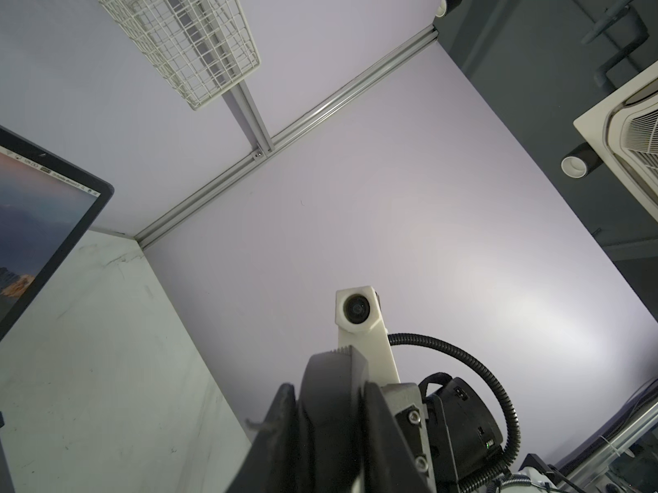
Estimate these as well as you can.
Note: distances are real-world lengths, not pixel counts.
From point column 289, row 174 to point column 612, row 106 it is 72 inches.
The estimated depth of point column 472, row 440 from the camera is 9 inches.
In this image, the depth of point column 242, row 302 is roughly 28 inches.
When point column 612, row 106 and point column 81, row 92 are compared by distance to the camera, the closer is point column 81, row 92.
